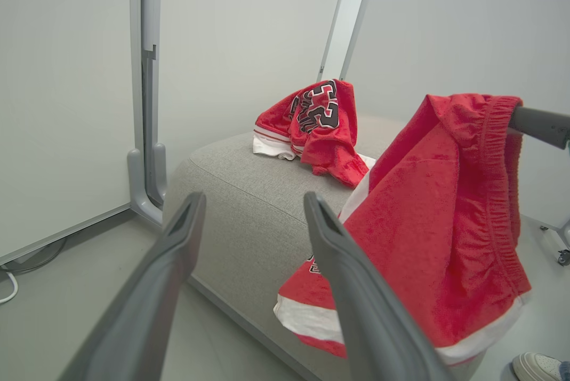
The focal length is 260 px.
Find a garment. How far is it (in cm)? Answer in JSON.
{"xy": [305, 127], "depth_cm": 47.4}
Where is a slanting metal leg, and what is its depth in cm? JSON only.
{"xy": [144, 208], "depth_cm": 75.3}
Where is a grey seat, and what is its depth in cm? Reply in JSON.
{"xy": [255, 248], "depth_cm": 39.3}
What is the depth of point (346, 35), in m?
1.339
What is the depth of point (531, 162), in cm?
112.4
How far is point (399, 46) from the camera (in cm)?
122.5
